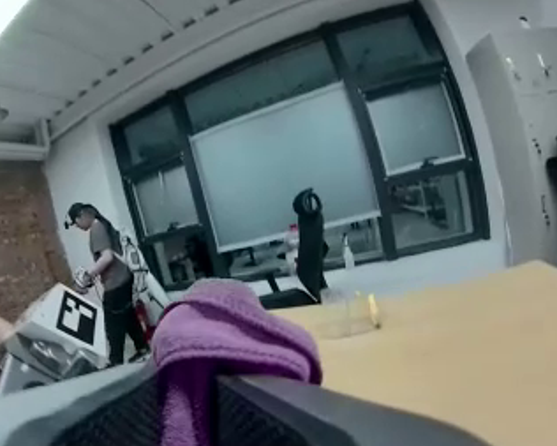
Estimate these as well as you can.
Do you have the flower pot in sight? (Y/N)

N.

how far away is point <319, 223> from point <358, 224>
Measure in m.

1.08

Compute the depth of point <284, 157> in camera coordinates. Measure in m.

2.51

